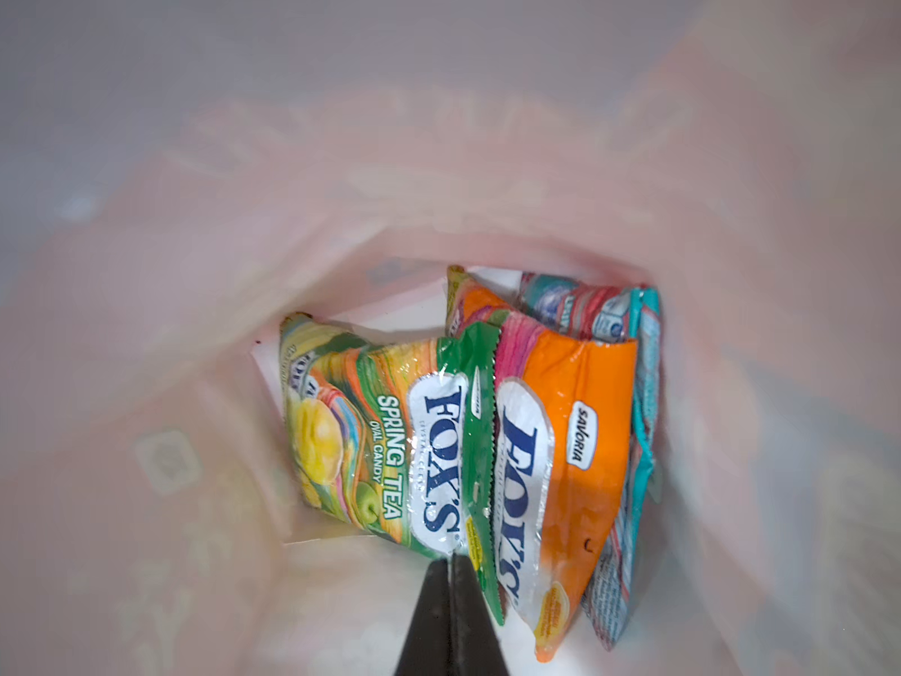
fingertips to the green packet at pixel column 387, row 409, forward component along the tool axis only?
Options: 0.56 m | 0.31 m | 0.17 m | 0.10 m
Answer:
0.10 m
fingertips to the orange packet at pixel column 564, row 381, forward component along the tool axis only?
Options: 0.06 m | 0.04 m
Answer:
0.04 m
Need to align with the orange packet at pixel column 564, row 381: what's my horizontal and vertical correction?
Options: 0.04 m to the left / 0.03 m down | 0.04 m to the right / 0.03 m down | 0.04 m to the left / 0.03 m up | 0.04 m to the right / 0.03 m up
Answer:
0.04 m to the right / 0.03 m up
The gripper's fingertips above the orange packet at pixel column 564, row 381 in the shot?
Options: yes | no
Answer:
no
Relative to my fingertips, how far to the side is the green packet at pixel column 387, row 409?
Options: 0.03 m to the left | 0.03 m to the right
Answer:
0.03 m to the left
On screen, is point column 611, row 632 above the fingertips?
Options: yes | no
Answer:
no
